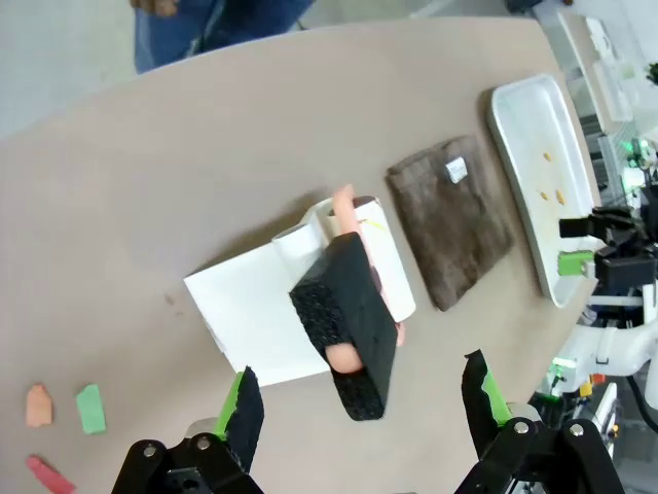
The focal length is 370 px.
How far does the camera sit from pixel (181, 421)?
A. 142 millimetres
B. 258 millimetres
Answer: B. 258 millimetres
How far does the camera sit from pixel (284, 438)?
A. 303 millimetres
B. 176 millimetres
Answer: A. 303 millimetres
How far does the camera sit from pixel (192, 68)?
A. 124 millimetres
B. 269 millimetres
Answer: B. 269 millimetres
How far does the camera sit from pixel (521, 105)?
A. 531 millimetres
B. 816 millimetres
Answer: A. 531 millimetres
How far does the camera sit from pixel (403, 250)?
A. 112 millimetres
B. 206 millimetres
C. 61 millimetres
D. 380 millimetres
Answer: D. 380 millimetres
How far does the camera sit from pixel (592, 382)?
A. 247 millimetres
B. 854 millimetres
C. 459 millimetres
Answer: B. 854 millimetres
